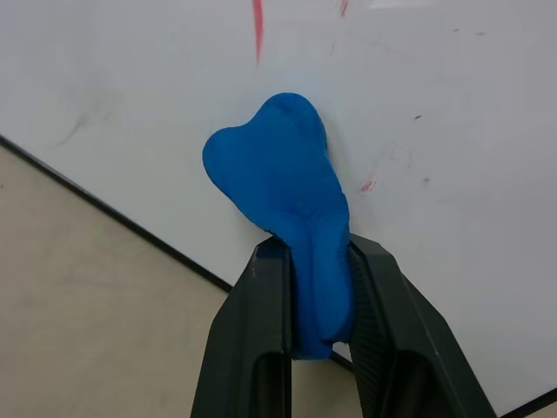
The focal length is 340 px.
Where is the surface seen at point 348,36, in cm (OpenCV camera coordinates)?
(2.0, -4.6, 9.2)

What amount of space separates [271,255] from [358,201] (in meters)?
0.041

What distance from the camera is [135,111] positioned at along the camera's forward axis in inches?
4.53

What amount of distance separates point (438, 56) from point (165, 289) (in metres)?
0.116

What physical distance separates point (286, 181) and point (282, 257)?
0.026m

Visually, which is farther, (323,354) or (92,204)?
(92,204)

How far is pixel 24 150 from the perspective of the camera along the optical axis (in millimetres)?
133

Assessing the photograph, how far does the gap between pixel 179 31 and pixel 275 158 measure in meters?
0.049

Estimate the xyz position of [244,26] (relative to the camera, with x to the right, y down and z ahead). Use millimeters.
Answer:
(-8, -52, 97)

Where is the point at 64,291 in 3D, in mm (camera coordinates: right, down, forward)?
(-76, 30, 124)

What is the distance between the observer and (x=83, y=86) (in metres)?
0.117

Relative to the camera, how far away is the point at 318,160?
0.311 ft

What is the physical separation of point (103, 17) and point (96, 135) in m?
0.039

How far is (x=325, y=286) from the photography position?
7.8cm

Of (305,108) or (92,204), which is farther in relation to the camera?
(92,204)

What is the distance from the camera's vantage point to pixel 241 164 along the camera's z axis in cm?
9.8

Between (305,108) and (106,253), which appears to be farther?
(106,253)

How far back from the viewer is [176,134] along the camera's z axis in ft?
0.374

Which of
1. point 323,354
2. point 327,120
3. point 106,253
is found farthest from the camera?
point 106,253

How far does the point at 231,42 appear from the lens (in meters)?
0.099

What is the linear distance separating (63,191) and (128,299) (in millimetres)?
51

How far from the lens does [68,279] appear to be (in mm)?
125

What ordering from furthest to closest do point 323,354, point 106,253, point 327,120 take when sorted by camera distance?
point 106,253 → point 327,120 → point 323,354
